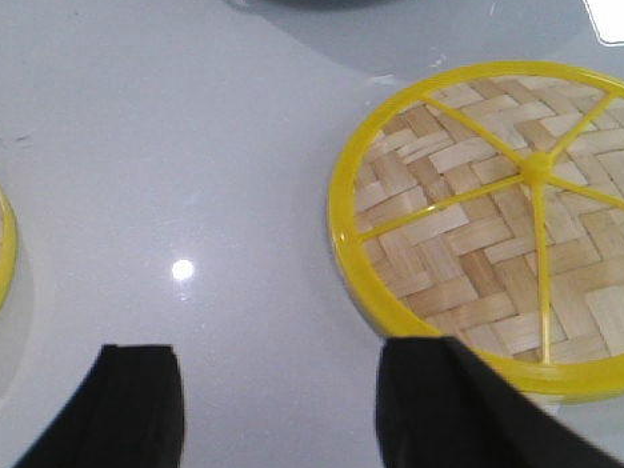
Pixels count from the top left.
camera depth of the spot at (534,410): 8.7 centimeters
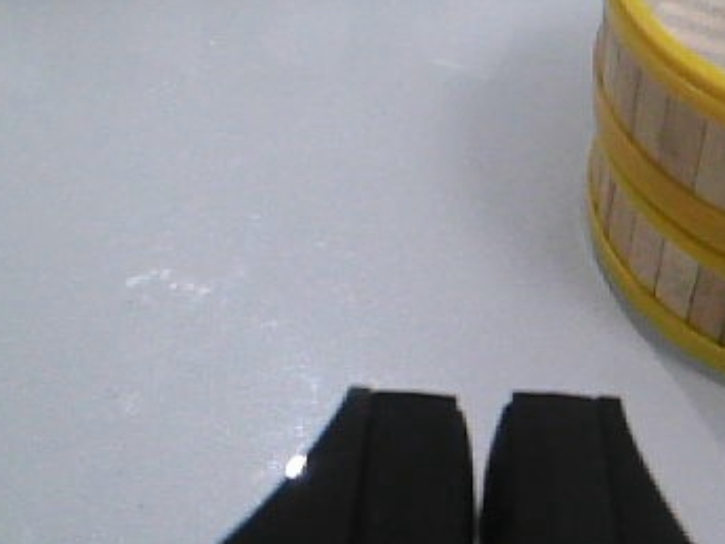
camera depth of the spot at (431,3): 58.3 centimeters
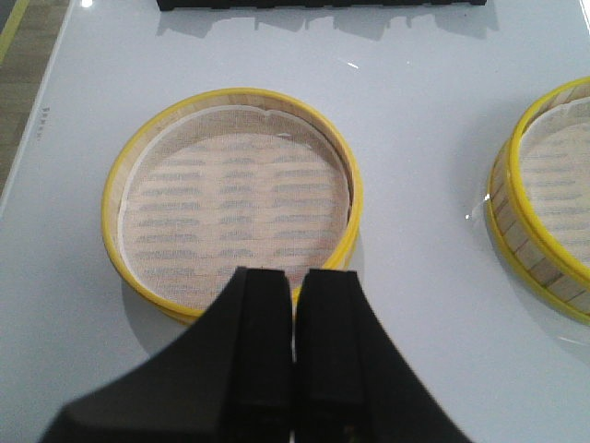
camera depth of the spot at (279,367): 7.9 centimeters
